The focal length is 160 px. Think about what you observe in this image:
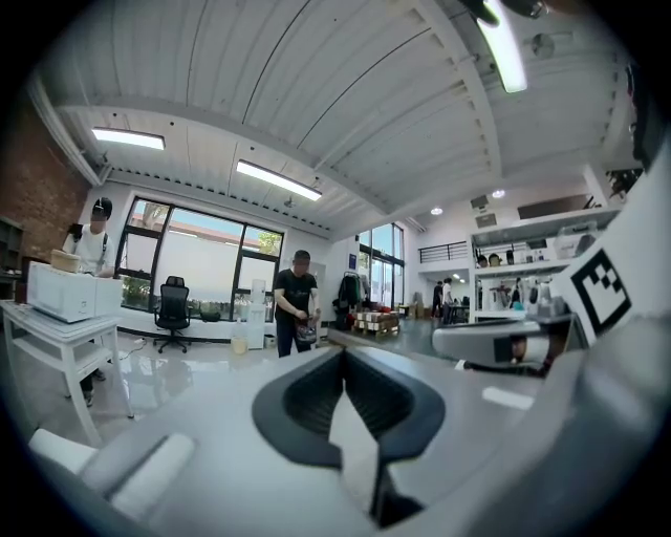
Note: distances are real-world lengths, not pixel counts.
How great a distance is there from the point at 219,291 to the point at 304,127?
3.22 meters

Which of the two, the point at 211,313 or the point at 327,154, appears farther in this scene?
the point at 211,313

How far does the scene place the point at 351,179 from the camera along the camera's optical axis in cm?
226.2

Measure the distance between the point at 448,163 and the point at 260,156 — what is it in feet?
8.42

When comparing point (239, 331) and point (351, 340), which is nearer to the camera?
point (239, 331)

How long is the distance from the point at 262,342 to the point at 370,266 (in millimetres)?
4258

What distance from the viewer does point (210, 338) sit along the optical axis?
2318mm

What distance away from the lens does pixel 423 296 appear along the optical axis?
7.07m

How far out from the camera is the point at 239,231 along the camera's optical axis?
3.13 meters

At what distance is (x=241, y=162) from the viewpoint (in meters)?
1.45

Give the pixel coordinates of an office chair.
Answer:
[171,310]

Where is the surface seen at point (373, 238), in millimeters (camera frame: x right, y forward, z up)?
(1308, 6086, 1159)

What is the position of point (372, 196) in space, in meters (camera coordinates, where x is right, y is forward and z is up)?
(0.558, 2.581, 1.241)

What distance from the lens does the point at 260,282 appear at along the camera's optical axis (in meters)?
2.80

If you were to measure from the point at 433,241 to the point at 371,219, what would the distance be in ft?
16.69

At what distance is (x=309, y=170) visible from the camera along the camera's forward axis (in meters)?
1.83

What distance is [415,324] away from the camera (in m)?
4.60

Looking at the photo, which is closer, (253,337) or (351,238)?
(253,337)
